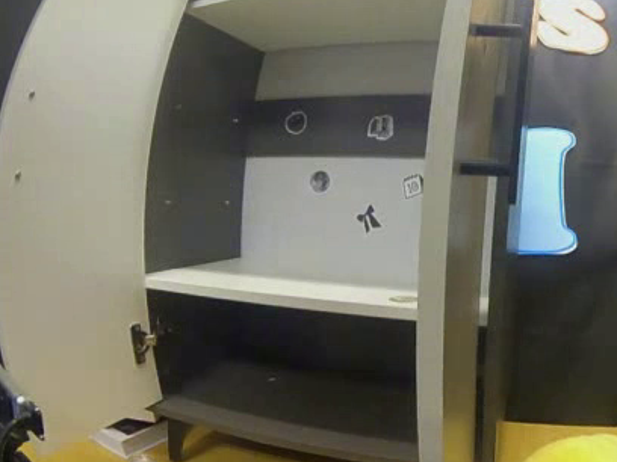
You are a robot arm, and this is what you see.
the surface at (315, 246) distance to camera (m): 0.88
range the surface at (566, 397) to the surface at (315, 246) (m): 0.60
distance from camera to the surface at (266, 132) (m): 0.91
